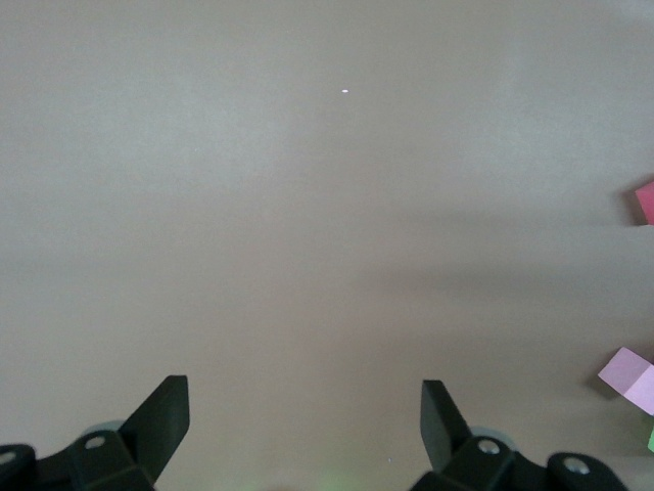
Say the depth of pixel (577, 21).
55.0cm.
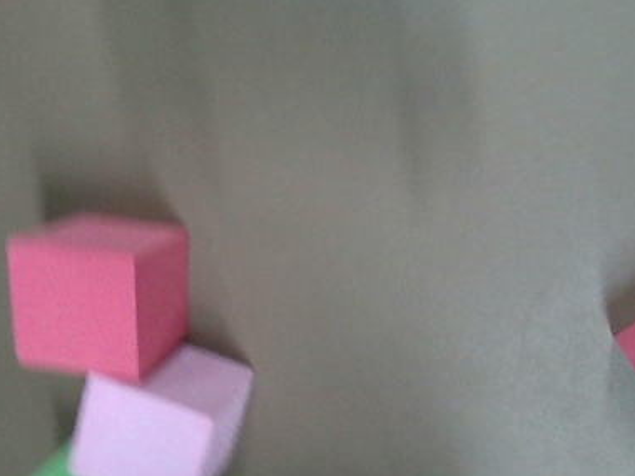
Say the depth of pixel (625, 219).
30.1cm.
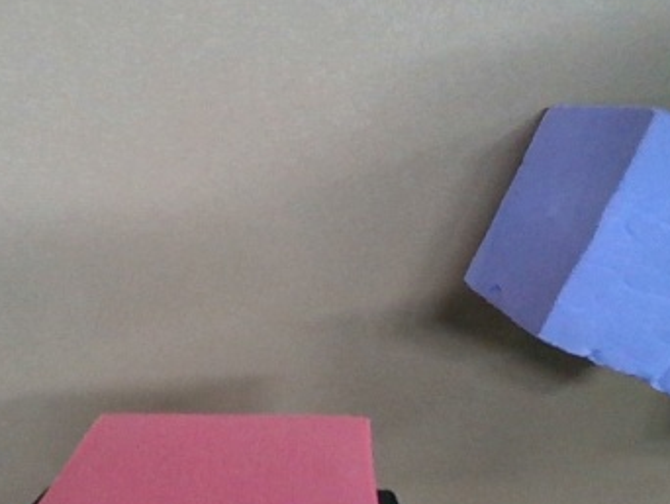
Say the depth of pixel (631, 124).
18.7cm.
